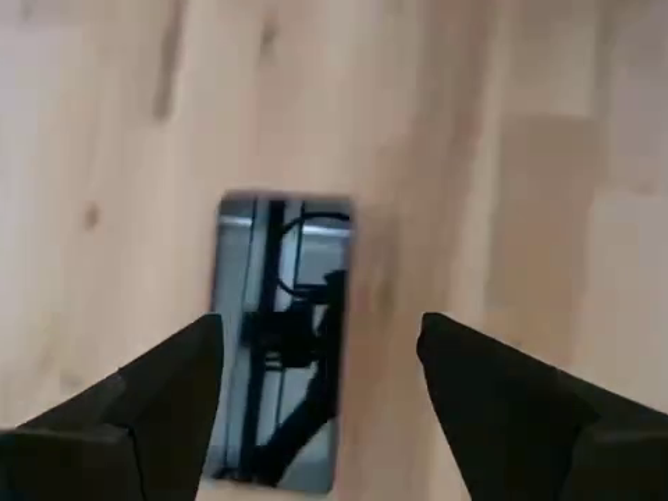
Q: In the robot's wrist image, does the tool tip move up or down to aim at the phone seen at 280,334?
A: Down
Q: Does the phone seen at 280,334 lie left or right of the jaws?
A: Left
